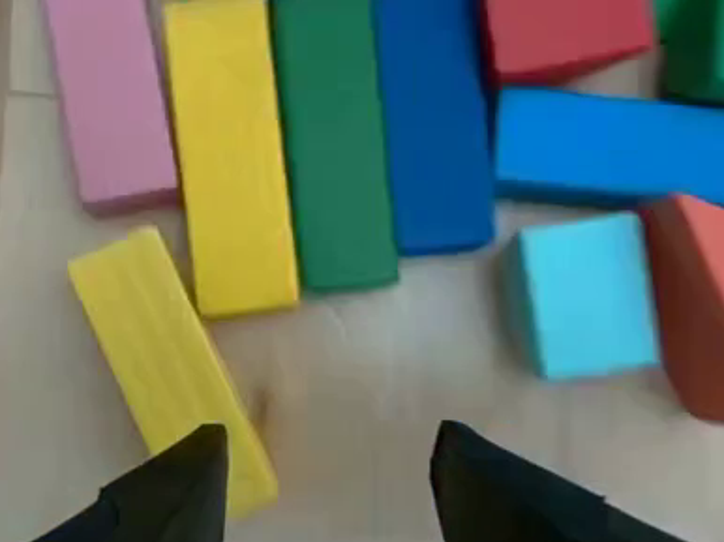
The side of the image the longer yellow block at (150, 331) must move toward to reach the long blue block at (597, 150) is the right.
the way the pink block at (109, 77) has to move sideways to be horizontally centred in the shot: right.
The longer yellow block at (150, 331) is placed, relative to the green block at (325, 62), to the left in this shot.
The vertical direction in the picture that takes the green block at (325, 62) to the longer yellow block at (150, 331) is down.
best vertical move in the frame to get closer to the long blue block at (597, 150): up
